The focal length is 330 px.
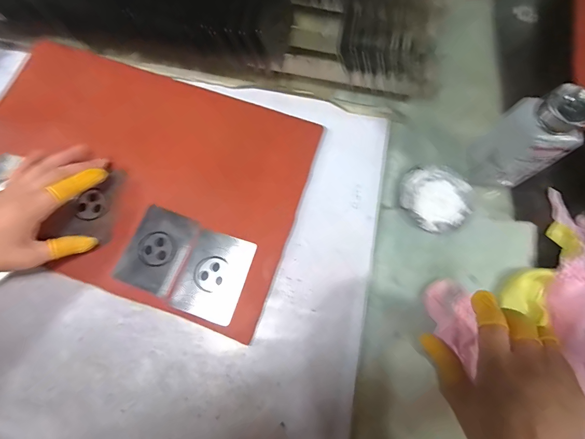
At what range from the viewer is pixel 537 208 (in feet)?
1.30

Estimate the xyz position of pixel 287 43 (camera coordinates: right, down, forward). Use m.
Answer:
(-0.006, -0.212, 0.394)

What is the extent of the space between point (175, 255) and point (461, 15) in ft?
1.64

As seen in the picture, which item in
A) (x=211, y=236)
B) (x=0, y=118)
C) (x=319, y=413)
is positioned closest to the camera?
(x=319, y=413)

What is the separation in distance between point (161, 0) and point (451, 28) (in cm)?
37.3

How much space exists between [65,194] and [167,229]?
101 mm

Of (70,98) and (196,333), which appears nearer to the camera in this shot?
(196,333)

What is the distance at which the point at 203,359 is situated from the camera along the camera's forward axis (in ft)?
1.08

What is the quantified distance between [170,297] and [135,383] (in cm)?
8.8

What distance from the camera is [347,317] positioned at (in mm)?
341

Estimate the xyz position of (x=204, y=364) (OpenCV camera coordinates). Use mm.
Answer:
(-89, 145, 328)

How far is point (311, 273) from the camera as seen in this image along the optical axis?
35.6 cm

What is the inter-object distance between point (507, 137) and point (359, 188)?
15.5cm

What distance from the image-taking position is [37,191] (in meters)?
0.31

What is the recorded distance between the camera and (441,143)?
414mm

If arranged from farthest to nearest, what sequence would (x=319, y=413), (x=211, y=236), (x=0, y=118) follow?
1. (x=0, y=118)
2. (x=211, y=236)
3. (x=319, y=413)

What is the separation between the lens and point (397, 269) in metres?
0.37

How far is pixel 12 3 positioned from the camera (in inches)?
15.50

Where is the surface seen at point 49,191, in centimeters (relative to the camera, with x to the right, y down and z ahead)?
(-23.1, -2.7, 31.1)

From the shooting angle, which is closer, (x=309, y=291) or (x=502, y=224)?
(x=309, y=291)

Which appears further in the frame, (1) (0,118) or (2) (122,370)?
(1) (0,118)

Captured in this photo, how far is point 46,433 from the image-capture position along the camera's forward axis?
1.015 ft

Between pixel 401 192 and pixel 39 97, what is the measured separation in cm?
45.6
